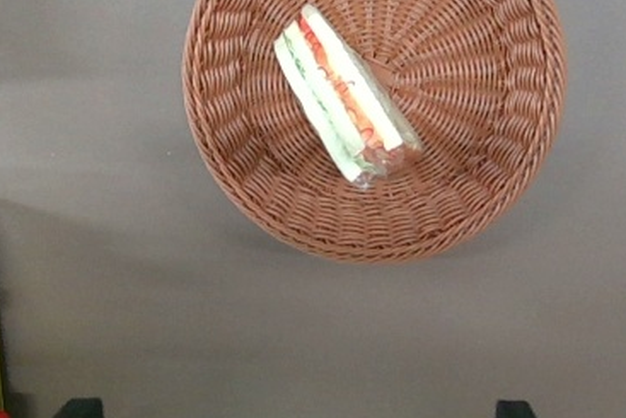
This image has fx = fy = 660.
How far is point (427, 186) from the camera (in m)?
0.57
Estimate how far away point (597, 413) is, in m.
0.65
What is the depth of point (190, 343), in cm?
64.0
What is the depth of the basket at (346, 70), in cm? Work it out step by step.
Physical span: about 29.0 cm
Opposite edges: (185, 70), (565, 70)
Span in pixels = 565 - 185 = 380 px
Distance from the camera = focal length * physical span / span in pixels = 660 * 29.0 / 380 = 50.4 cm
